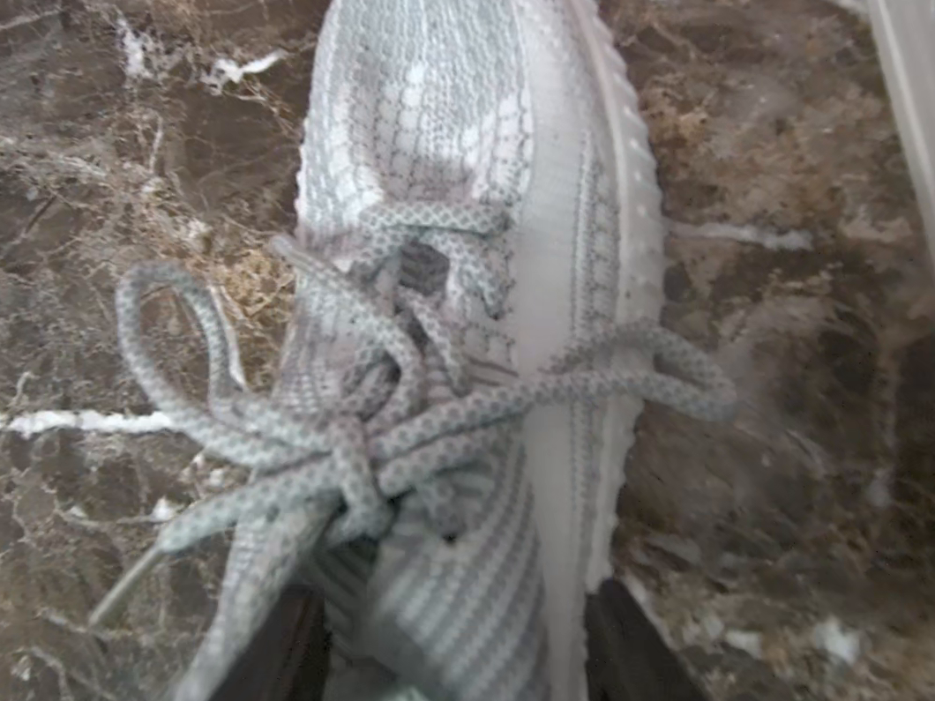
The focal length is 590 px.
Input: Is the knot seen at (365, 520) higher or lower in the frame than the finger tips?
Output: higher
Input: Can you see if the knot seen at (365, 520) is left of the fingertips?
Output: yep
